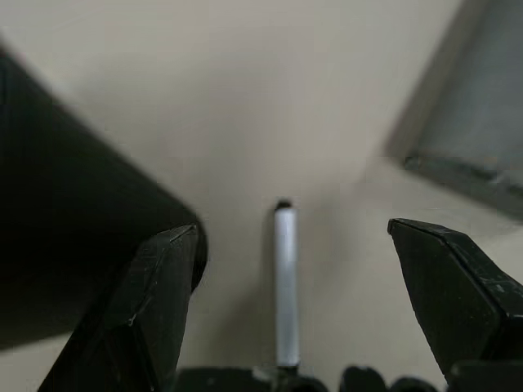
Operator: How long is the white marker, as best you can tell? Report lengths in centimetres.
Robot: Approximately 7.5 cm.
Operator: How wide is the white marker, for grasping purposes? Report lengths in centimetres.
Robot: About 1.0 cm, judging by the image.
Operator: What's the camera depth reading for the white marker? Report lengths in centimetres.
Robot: It's about 14.6 cm away.
